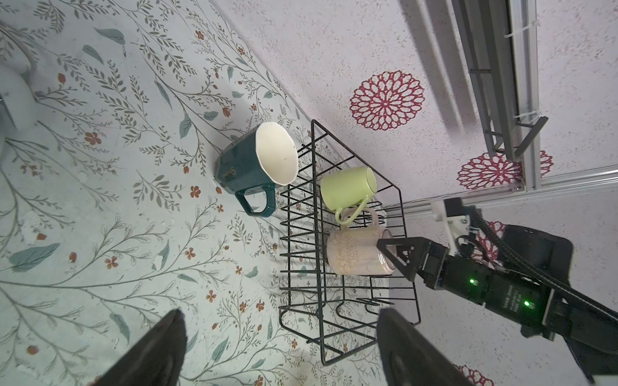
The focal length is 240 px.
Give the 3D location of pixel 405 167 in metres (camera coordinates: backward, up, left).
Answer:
(-0.809, 0.079, -0.306)

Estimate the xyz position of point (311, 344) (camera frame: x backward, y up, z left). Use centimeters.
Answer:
(-46.8, -26.9, -0.2)

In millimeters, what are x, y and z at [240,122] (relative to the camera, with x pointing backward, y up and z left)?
(-423, 121, 128)

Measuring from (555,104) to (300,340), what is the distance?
0.698 m

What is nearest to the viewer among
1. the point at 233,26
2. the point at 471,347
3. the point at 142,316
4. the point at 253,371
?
the point at 142,316

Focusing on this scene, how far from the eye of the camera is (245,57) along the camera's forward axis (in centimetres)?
46.7

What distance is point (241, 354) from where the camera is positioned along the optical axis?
0.342 meters

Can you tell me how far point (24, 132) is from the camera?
7.70 inches

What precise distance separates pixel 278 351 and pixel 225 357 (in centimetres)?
10.5

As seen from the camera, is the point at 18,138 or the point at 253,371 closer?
the point at 18,138

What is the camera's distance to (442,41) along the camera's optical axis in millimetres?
490

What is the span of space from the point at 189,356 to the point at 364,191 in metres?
0.393

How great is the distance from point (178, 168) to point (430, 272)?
40.2 centimetres

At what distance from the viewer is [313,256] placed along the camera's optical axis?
1.733 ft

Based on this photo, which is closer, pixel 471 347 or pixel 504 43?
pixel 504 43

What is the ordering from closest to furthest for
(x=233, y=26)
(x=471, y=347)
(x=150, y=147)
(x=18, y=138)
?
(x=18, y=138), (x=150, y=147), (x=233, y=26), (x=471, y=347)

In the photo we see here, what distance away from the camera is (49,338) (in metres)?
0.190

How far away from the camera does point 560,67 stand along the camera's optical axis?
500 mm

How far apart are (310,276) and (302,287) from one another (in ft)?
0.162

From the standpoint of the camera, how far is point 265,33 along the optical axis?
499 millimetres

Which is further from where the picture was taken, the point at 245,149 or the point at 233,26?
the point at 233,26

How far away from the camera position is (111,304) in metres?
0.229

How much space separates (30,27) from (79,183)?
158 millimetres
